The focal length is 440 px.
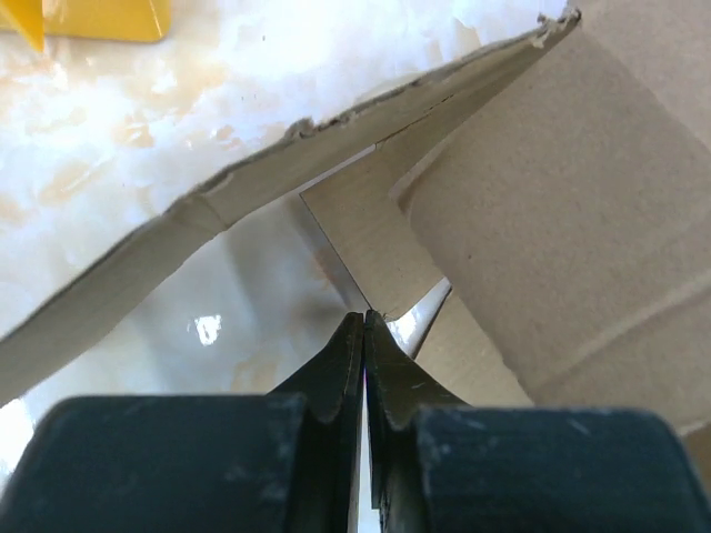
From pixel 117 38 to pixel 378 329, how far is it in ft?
0.427

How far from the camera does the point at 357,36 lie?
0.170 m

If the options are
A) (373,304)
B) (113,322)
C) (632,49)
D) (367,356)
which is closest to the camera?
(632,49)

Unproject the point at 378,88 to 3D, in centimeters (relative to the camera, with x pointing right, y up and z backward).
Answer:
(0.7, 7.0, -17.0)

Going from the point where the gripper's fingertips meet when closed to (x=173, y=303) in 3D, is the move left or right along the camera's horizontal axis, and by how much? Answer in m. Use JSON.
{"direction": "left", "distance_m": 0.064}

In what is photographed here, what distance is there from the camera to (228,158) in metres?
0.154

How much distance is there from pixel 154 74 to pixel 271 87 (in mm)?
40

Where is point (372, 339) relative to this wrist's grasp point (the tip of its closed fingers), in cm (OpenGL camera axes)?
(0.2, 0.0, 3.5)

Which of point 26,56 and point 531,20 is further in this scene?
point 531,20

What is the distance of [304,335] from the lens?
6.12 inches

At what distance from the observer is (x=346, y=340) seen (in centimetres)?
11.4

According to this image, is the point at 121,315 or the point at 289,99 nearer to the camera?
the point at 121,315

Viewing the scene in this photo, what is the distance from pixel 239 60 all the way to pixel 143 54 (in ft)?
0.106

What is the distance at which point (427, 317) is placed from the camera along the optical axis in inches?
6.59

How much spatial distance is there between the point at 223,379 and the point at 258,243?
0.158ft

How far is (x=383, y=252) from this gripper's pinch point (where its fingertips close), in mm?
28

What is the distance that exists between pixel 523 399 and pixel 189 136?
0.162 meters

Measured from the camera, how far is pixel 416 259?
0.163 metres

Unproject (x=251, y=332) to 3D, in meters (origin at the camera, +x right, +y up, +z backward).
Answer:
(-0.038, -0.023, -0.151)

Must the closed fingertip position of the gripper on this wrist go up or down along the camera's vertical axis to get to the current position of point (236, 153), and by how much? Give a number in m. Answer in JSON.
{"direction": "up", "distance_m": 0.060}

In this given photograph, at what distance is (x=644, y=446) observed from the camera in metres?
0.031

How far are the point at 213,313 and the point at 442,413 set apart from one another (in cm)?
12.9

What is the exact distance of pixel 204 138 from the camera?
152mm

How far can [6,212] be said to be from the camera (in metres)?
0.135

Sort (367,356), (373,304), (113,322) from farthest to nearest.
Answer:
(373,304) → (113,322) → (367,356)

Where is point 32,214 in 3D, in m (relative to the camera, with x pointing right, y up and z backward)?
(-0.105, 0.017, -0.137)
